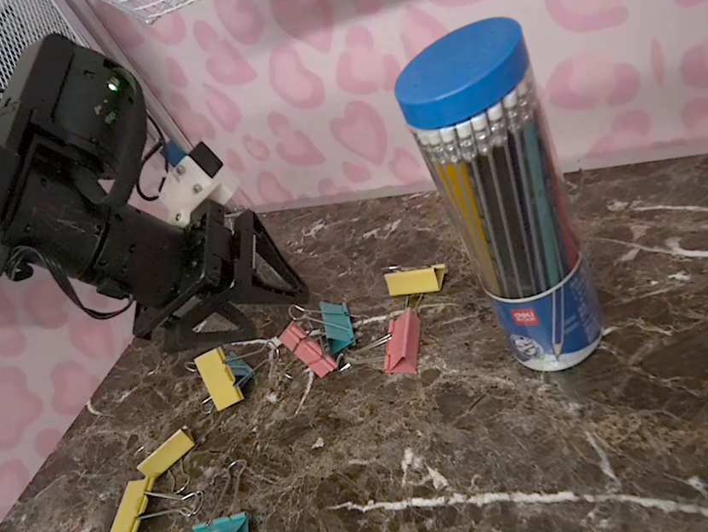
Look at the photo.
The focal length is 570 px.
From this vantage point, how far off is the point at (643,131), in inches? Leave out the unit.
19.9
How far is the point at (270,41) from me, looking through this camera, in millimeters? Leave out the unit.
637
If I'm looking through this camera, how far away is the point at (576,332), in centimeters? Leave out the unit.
36.7
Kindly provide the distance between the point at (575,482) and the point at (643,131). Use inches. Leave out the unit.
12.3
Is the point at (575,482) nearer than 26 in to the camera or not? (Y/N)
Y
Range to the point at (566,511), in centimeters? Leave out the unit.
31.8
